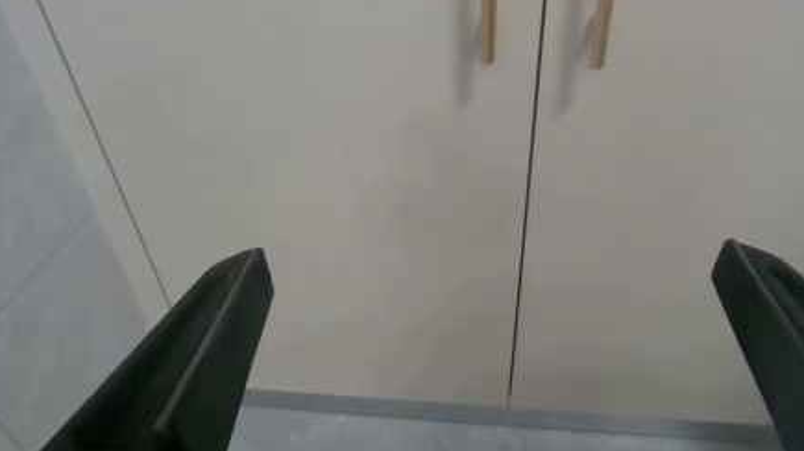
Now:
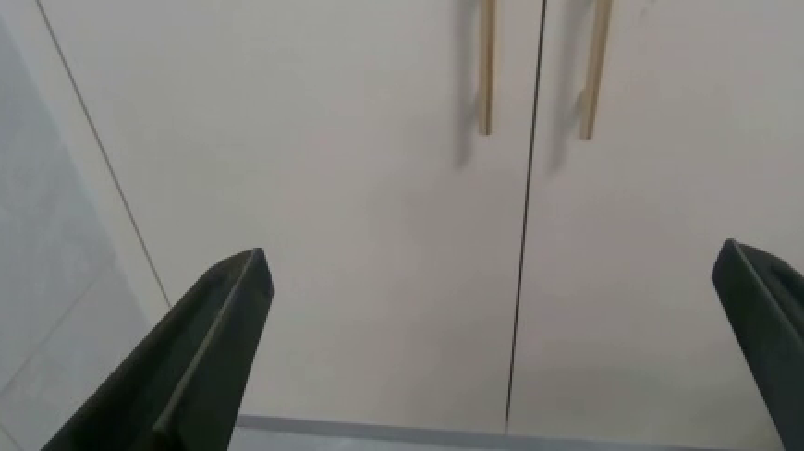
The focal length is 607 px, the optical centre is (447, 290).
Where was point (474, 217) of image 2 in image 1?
[475, 163]
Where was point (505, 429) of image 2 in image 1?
[508, 402]
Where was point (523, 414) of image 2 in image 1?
[527, 390]
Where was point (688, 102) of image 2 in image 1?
[708, 27]
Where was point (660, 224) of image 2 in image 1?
[675, 170]
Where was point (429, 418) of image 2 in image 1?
[428, 390]
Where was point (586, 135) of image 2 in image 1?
[598, 63]
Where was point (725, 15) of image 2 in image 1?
out of view
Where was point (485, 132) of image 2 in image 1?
[487, 60]
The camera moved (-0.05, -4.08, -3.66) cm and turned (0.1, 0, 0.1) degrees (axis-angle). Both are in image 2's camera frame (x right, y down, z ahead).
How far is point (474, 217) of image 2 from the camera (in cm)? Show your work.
Match in image 1: (475, 163)
Lens distortion: small
With the camera's turn undone = (475, 163) rotated by (-0.1, 0, -0.1) degrees = (475, 164)
Disparity in y = 164 - 217 = -53 px
Pixels from centre = 164 - 290 = -126 px
Depth = (focal length · move down - pixels from centre · move ahead) / disparity = (607 · (-4.08) - (-126) · (-3.66)) / (-53) = (-2476.56 - 461.16) / (-53) = -2937.72 / (-53) = 55.4 cm
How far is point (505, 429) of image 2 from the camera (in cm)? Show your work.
Match in image 1: (508, 402)
Lens distortion: small
With the camera's turn undone = (508, 402) rotated by (-0.1, 0, -0.1) degrees = (508, 403)
Disparity in y = 403 - 429 = -26 px
Pixels from centre = 403 - 290 = 113 px
Depth = (focal length · move down - pixels from centre · move ahead) / disparity = (607 · (-4.08) - 113 · (-3.66)) / (-26) = (-2476.56 - (-413.58)) / (-26) = -2062.98 / (-26) = 79.3 cm
